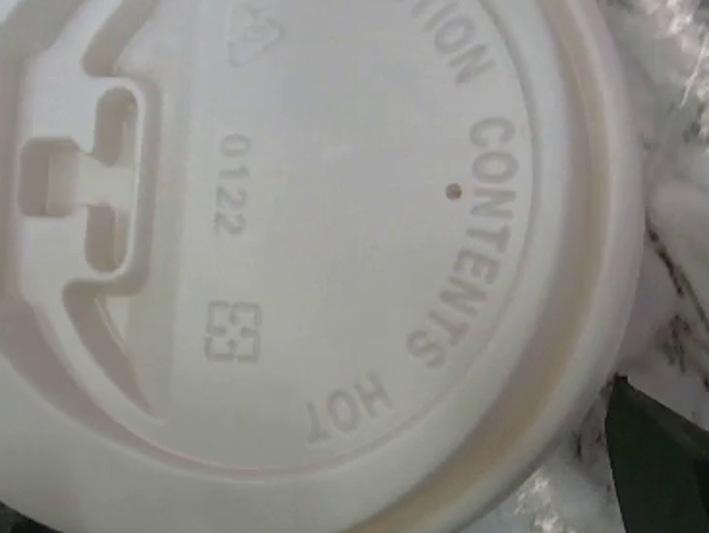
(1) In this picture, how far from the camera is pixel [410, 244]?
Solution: about 72 mm
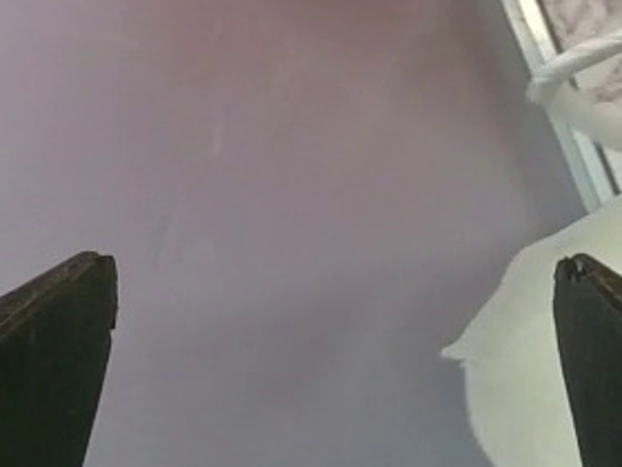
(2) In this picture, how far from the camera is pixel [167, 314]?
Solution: about 271 mm
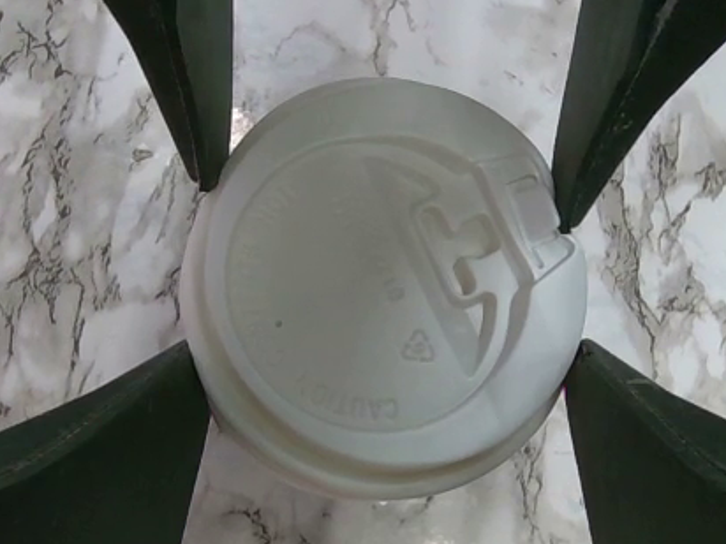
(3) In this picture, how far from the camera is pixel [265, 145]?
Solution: about 141 mm
